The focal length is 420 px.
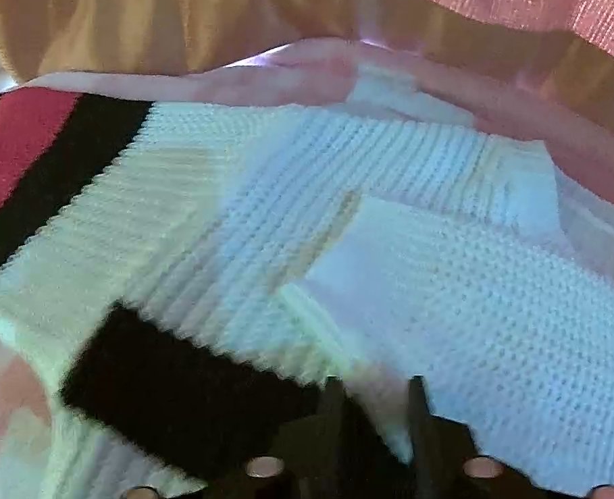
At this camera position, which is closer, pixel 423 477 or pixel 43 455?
pixel 423 477

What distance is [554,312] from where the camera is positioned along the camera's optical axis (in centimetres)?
13.9

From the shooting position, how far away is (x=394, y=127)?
210 millimetres

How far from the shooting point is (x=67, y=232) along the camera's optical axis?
17.7 centimetres

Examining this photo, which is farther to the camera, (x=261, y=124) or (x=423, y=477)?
(x=261, y=124)

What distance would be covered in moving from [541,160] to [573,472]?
154 mm

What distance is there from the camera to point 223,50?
24.7 cm

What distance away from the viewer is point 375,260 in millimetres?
157

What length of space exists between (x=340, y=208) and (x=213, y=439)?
0.342 ft

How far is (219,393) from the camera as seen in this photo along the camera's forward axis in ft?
0.424

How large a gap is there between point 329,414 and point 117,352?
0.273 feet

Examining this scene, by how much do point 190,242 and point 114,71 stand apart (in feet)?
0.576

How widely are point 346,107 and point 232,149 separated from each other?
7.9cm

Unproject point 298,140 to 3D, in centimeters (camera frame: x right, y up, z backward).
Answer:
(-0.5, 5.4, -20.2)

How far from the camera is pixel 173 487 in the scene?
109 millimetres

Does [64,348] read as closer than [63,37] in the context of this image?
Yes

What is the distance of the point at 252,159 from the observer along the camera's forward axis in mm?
194

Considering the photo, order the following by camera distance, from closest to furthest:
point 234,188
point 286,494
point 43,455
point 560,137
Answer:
point 286,494 < point 43,455 < point 234,188 < point 560,137

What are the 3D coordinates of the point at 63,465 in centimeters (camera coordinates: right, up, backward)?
(-8.8, -7.1, -11.1)

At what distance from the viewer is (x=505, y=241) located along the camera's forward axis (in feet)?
0.521

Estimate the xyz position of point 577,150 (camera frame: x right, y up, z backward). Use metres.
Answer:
(0.171, 0.068, -0.221)

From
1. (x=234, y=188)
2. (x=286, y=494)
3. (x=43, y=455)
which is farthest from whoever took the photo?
(x=234, y=188)

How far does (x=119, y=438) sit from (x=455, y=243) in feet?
0.476
